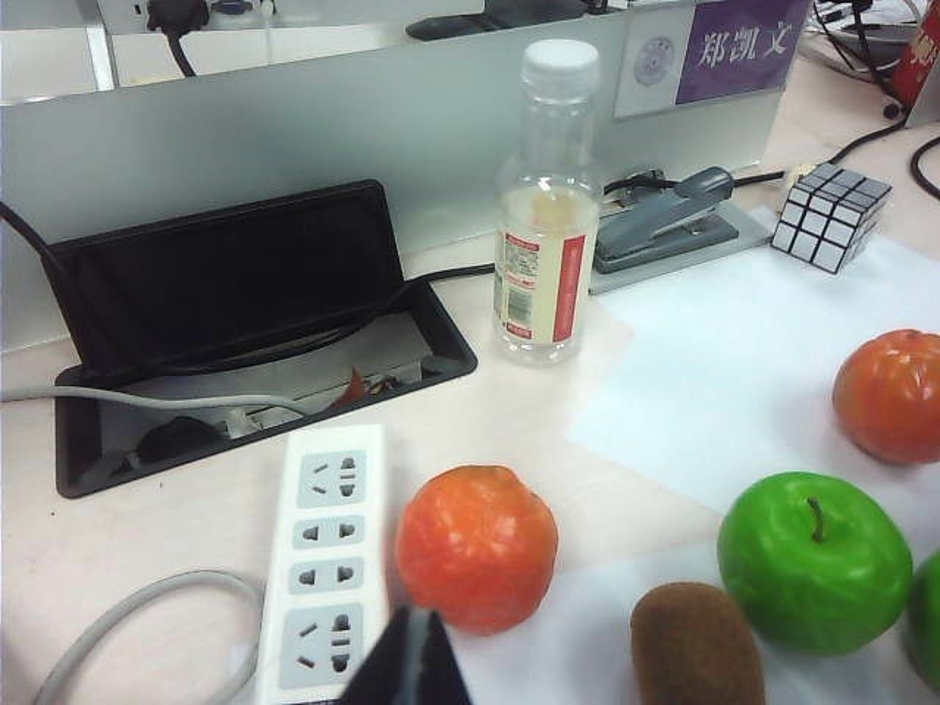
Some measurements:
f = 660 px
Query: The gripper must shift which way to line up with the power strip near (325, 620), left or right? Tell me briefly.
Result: Left, no doubt.
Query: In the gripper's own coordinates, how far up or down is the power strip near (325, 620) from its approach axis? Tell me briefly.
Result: It's 167 millimeters down.
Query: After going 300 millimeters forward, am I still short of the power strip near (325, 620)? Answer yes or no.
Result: no
